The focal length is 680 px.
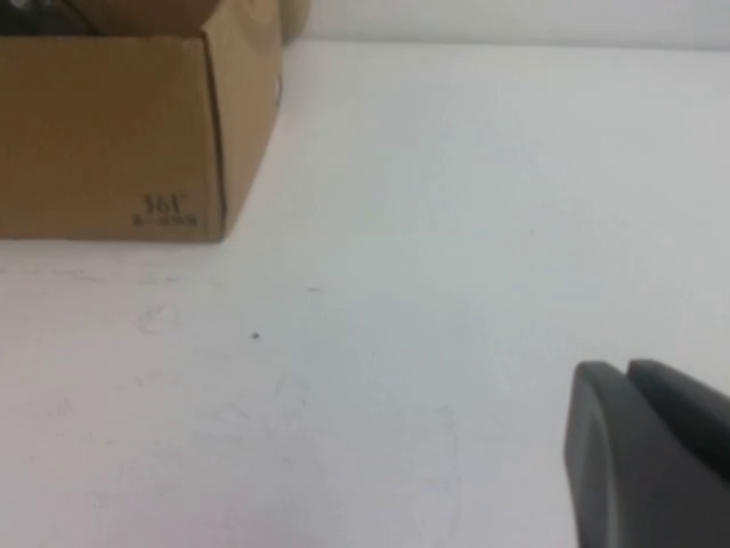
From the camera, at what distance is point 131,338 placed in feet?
1.126

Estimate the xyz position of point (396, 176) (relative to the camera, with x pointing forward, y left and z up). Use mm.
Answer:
(479, -29, 74)

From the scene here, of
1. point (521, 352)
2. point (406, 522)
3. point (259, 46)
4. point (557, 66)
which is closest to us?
point (406, 522)

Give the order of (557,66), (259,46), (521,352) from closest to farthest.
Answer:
1. (521,352)
2. (259,46)
3. (557,66)

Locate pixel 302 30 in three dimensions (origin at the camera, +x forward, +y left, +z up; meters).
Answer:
(0.716, 0.054, 0.261)

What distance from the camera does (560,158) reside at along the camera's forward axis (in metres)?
0.498

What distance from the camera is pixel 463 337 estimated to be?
342 millimetres

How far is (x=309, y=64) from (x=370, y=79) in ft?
0.232

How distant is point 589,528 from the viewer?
0.355ft

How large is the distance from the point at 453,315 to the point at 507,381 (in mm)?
52

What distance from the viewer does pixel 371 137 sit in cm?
53.0

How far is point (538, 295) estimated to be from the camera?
1.210 feet

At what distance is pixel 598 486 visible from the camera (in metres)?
0.104

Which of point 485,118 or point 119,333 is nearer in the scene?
point 119,333

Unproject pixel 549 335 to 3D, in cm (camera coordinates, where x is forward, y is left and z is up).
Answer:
(34.3, -9.7, -2.7)

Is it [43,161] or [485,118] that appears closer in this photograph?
[43,161]

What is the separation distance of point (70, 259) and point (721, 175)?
42.6 cm

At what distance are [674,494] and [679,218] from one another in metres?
0.398

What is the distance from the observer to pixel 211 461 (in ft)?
0.922

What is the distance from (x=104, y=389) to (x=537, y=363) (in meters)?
0.201

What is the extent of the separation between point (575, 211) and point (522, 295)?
9.9cm

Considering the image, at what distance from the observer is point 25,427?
0.973 ft

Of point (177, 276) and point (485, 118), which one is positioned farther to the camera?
point (485, 118)
